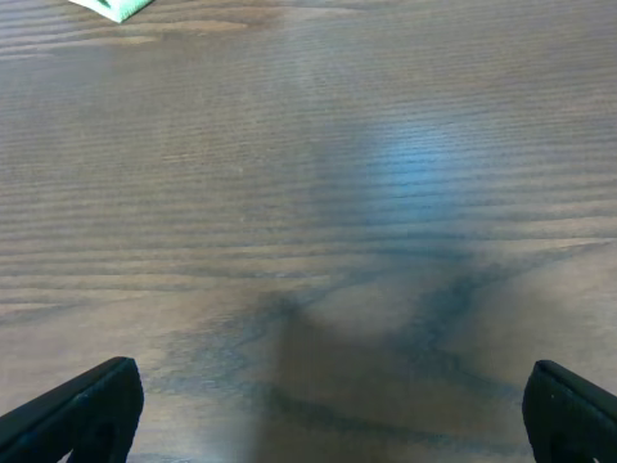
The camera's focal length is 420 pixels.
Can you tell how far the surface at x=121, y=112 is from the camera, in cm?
About 25.9 cm from the camera.
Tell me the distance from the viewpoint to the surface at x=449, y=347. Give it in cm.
Depth: 17.4 cm.
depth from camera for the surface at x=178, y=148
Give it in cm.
It's about 24.1 cm away.
